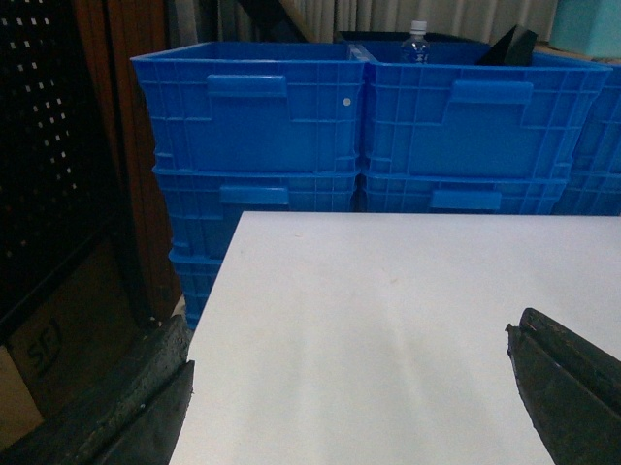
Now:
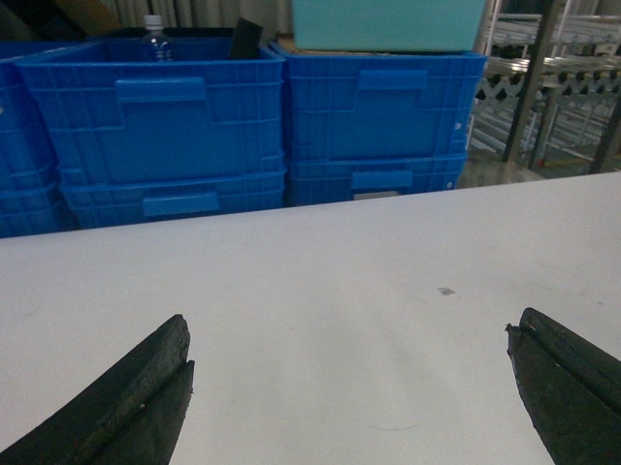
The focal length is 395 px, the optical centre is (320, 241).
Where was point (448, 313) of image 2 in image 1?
out of view
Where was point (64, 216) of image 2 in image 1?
[356, 199]
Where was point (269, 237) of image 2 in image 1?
[567, 243]
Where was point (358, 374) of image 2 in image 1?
out of view
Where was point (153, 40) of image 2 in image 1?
[414, 44]
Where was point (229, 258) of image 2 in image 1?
[540, 257]
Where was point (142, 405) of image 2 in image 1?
on the gripper
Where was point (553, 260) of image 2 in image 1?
out of view
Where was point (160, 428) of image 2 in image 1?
on the gripper
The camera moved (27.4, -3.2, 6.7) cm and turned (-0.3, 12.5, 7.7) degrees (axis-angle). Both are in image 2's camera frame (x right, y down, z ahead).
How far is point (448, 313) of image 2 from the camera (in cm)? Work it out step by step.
Same point in image 1: out of view, so can't triangulate
Depth ≈ 38.8 cm
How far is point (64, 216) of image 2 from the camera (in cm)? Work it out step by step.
Same point in image 1: (356, 199)
Lens distortion: small
With the camera's turn undone = (356, 199) rotated by (0.3, -12.5, -7.7) degrees = (264, 198)
Parallax in x = 264 - 64 = 200 px
Pixels from centre = 264 - 320 = -56 px
Depth = (focal length * move right - pixels from centre * move ahead) / parallax = (395 * 27.4 - (-56) * 6.7) / 200 = (10823 - (-375.2)) / 200 = 11198.2 / 200 = 56.0 cm
